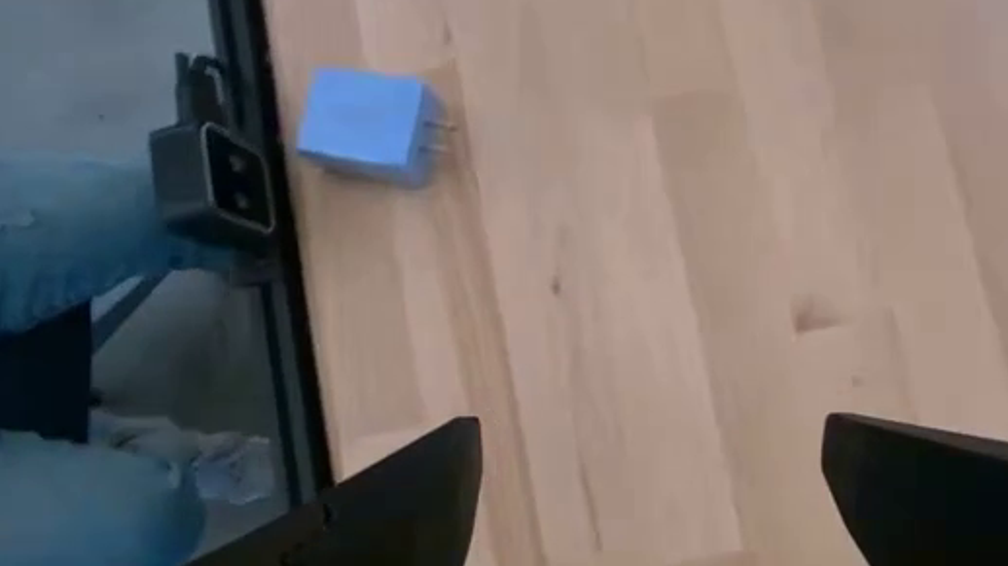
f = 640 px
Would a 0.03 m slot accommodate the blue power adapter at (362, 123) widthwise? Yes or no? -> No.
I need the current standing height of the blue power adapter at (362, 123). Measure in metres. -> 0.028
